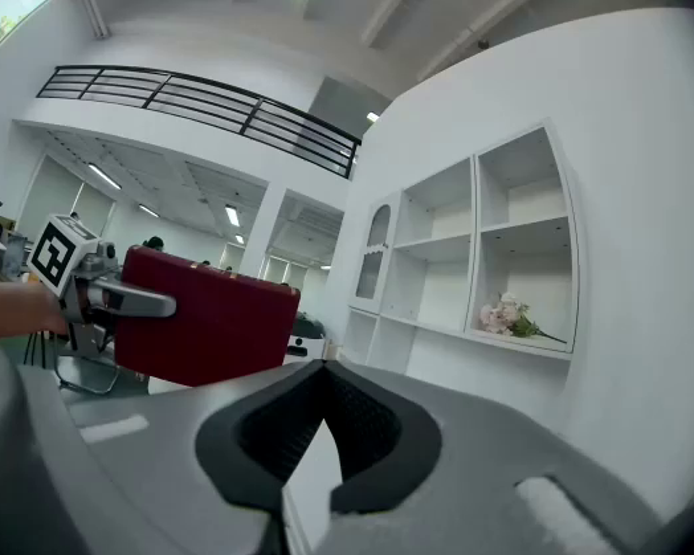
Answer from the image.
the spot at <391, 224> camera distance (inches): 38
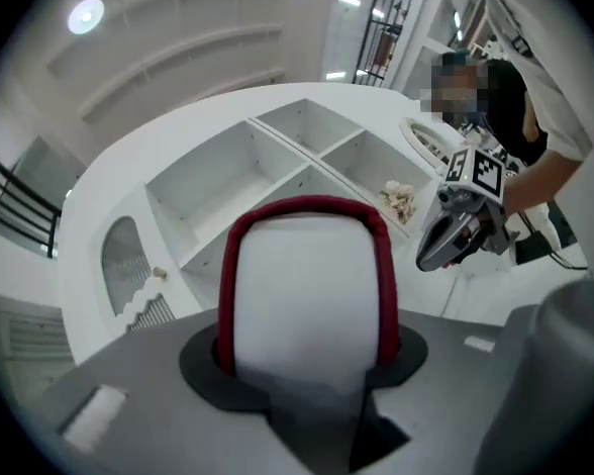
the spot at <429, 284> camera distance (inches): 20
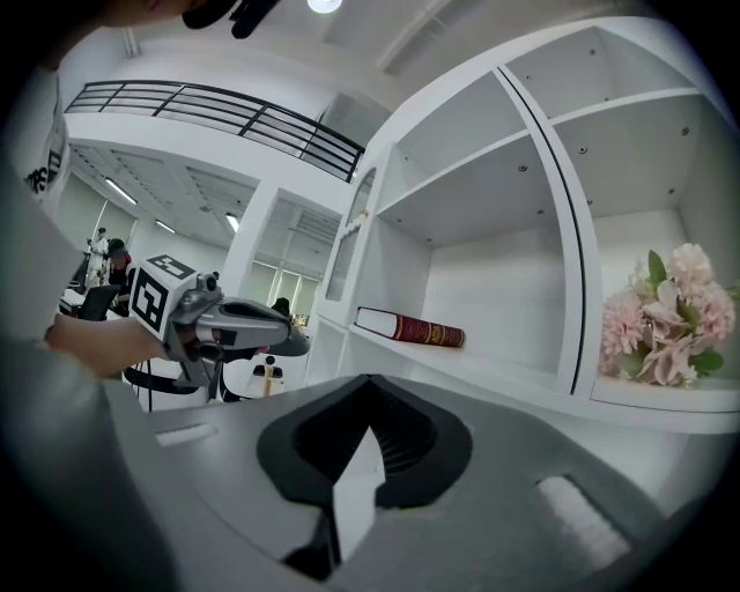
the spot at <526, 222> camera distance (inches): 12
